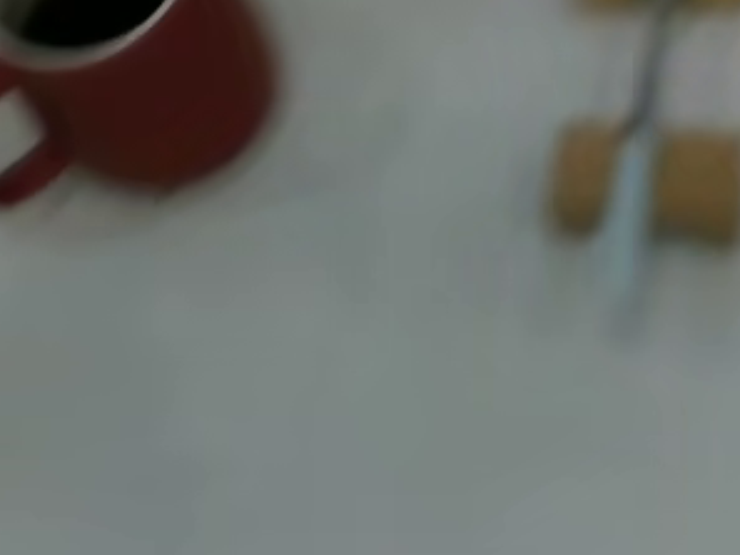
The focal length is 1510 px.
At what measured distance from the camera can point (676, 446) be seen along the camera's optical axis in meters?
0.475

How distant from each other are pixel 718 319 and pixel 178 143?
18.9 cm

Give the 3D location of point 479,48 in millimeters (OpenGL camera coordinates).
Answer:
(39, 82, -556)

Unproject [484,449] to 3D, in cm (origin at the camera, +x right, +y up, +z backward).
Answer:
(3.7, -5.5, -48.6)

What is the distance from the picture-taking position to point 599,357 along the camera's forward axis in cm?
49.3

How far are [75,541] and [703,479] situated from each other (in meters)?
0.204

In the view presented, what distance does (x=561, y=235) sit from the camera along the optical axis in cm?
51.2

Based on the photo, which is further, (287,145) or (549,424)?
(287,145)

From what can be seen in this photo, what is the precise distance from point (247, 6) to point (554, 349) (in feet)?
0.531

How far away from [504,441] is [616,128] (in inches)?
4.24

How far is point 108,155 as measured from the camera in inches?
20.56

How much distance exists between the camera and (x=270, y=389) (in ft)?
1.672

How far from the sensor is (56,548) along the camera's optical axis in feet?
1.636

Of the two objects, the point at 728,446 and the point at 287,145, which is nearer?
the point at 728,446

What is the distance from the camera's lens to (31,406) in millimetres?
524

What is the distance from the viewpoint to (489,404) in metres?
0.493

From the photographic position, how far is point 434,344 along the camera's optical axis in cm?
50.6

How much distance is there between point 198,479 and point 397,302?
0.296 ft

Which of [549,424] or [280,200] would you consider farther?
[280,200]

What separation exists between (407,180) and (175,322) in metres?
0.095

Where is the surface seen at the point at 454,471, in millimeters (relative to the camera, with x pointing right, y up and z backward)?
(27, -62, -485)
